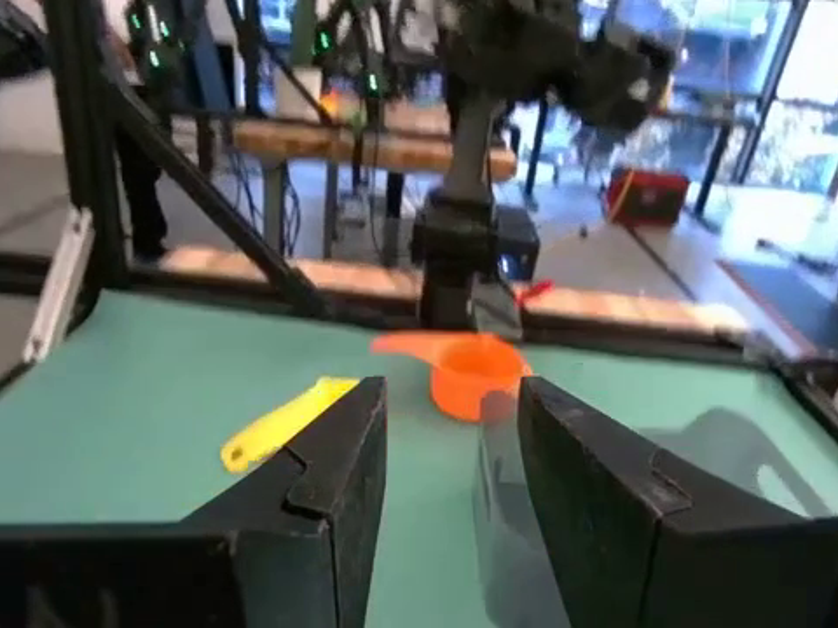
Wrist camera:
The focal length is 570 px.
**Question:** left or right for the orange plastic cup located at 479,367
**Answer:** right

**Question:** How far must I push the gripper forward so the fingertips line up with the orange plastic cup located at 479,367, in inches?
**Answer:** approx. 14.1 inches

